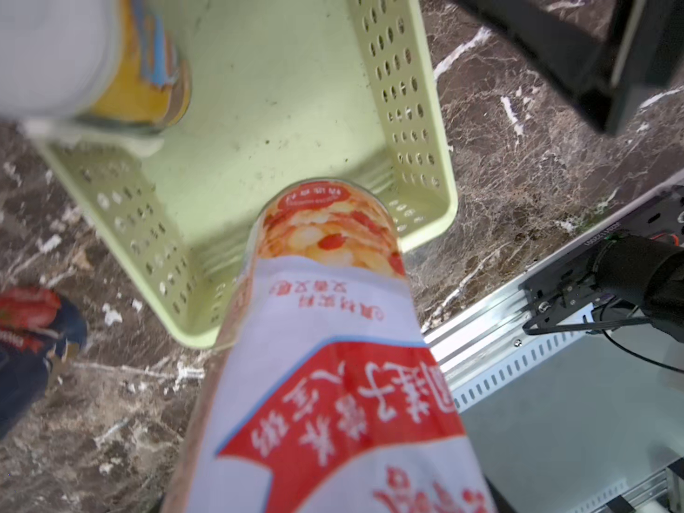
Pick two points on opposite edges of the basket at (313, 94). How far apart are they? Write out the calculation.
Physical size ≈ 20.9 cm
Edge pixels: (91, 218), (428, 55)
Size in pixels = √((428 - 91)² + (218 - 55)²) = 374 px
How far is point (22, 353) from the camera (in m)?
0.212
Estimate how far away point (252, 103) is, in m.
0.239
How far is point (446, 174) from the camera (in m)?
0.203
